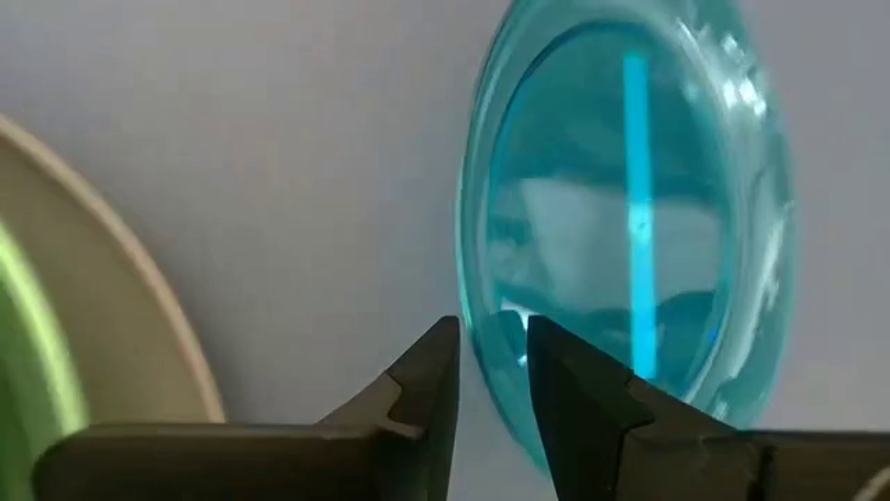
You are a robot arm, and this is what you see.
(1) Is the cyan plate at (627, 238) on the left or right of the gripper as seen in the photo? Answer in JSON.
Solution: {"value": "right"}
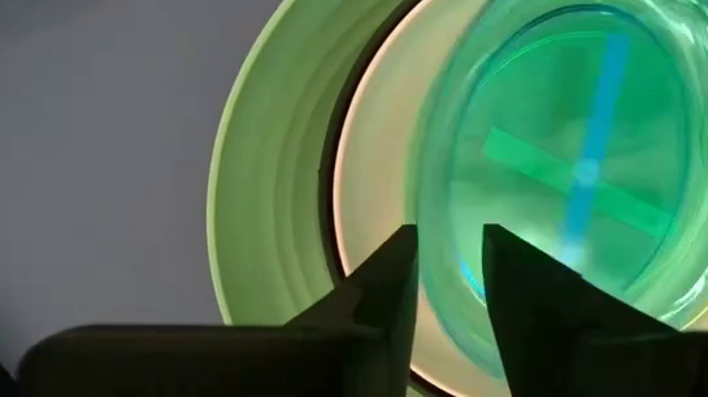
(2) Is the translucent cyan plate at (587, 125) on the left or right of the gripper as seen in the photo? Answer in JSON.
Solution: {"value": "right"}
